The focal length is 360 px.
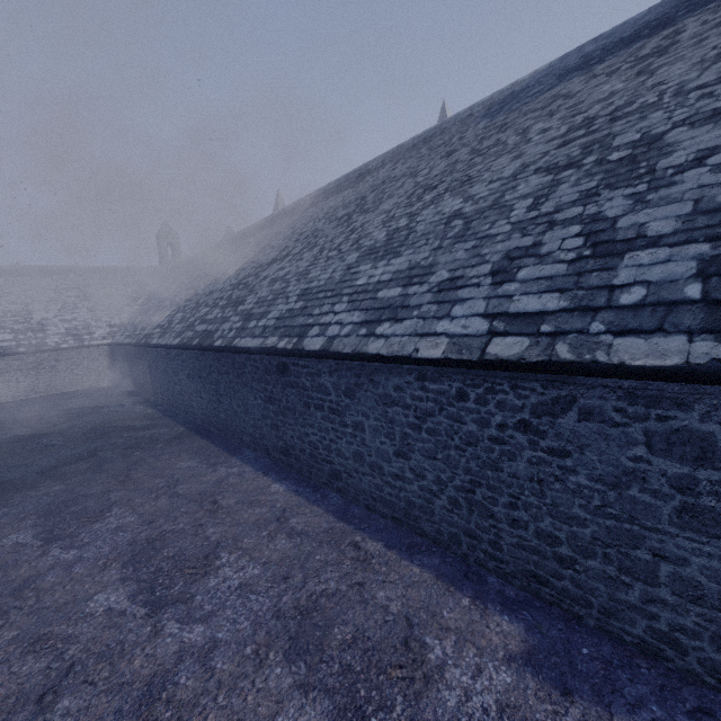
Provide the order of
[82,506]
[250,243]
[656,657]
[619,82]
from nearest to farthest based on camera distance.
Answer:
[656,657] < [619,82] < [82,506] < [250,243]

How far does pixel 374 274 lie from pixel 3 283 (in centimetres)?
3136

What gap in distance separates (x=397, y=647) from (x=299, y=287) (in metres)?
7.55

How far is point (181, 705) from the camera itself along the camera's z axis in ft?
11.1

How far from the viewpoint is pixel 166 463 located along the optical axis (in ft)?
31.2

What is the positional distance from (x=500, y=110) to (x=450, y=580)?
10355 mm

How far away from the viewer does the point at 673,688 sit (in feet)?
10.4

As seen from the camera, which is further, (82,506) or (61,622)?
(82,506)

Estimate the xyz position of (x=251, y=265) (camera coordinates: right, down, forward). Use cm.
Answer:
(-444, -389, 1473)

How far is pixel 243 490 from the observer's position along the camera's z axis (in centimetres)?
760

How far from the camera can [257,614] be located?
437 cm

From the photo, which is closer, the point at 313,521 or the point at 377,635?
the point at 377,635

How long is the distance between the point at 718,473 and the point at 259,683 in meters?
4.52

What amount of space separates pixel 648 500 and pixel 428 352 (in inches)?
103

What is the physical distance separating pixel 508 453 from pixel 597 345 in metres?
1.58

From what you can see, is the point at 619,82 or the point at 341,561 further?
the point at 619,82

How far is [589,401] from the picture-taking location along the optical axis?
138 inches

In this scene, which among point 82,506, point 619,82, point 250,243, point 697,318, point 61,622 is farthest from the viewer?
point 250,243

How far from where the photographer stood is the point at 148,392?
19.0 m

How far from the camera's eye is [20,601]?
16.2 ft

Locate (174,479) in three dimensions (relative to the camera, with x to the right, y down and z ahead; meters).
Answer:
(-4.38, 2.79, 8.48)

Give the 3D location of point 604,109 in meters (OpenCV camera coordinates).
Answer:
(3.97, -4.08, 5.88)

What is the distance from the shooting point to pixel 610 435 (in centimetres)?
342
